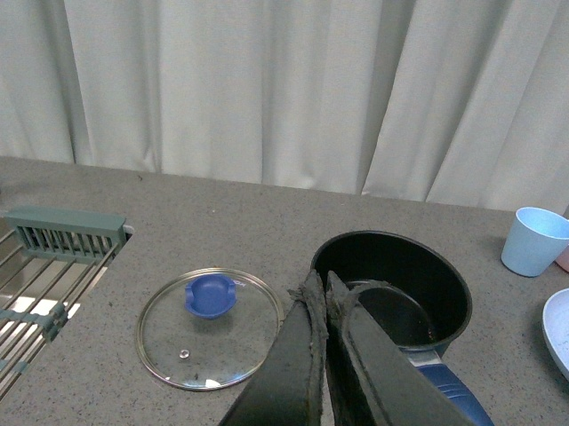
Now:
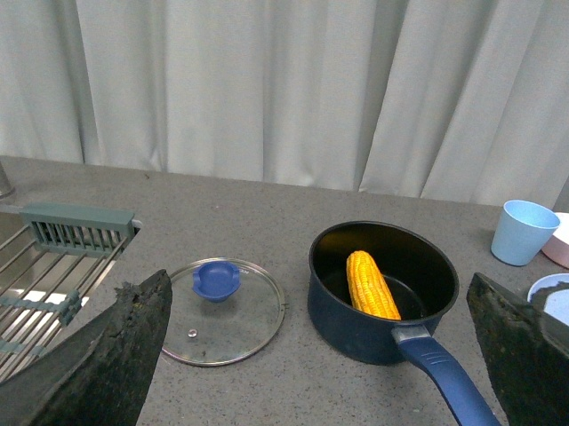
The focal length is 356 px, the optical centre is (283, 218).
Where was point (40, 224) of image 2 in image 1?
[26, 228]
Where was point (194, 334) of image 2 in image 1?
[186, 354]
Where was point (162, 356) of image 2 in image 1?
[152, 379]
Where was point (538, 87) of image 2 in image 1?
[553, 87]
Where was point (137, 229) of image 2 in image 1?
[129, 235]
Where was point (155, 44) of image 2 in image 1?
[148, 39]
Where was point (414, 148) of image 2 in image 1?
[420, 151]
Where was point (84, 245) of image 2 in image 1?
[74, 251]
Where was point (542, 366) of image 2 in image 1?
on the gripper
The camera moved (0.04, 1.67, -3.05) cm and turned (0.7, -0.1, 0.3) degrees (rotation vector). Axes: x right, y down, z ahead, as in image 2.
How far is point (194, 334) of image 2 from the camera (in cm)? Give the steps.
Same point in image 1: (186, 354)
Lens distortion: small
Without the rotation = (186, 354) rotated by (-0.7, 0.1, -0.3) degrees = (187, 359)
Disparity in y = 359 − 334 = 25 px
Pixels from centre = 359 − 218 = 141 px
Depth = (focal length × move down − pixels from centre × move ahead) / disparity = (356 × 1.67 − 141 × (-3.05)) / 25 = (594.52 − (-430.05)) / 25 = 1024.57 / 25 = 41.0 cm
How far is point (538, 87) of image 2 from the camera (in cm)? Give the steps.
Same point in image 1: (553, 87)
Lens distortion: small
Without the rotation = (553, 87) rotated by (-0.7, 0.1, -0.3) degrees = (552, 90)
Disparity in x = 552 − 538 = 14 px
Pixels from centre = 552 − 283 = 269 px
Depth = (focal length × move right − pixels from centre × move ahead) / disparity = (356 × 0.04 − 269 × (-3.05)) / 14 = (14.24 − (-820.45)) / 14 = 834.69 / 14 = 59.6 cm
